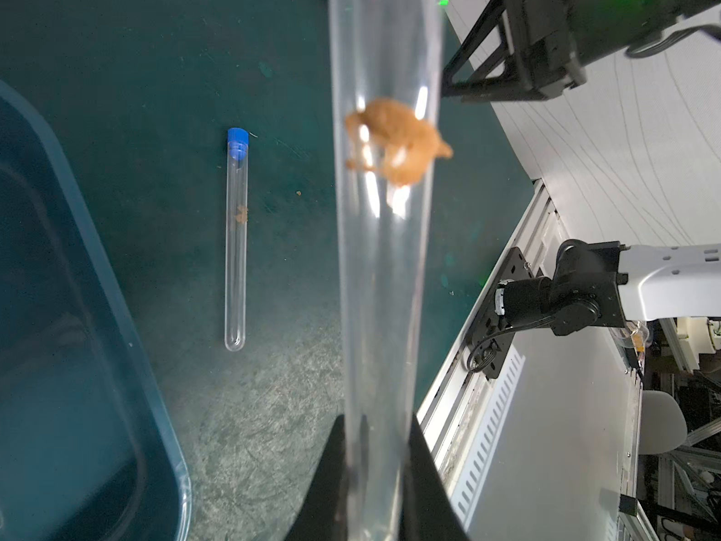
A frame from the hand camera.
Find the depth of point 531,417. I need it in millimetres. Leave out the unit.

434

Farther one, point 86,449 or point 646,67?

point 646,67

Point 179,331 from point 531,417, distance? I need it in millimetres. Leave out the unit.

456

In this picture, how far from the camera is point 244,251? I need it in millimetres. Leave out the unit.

241

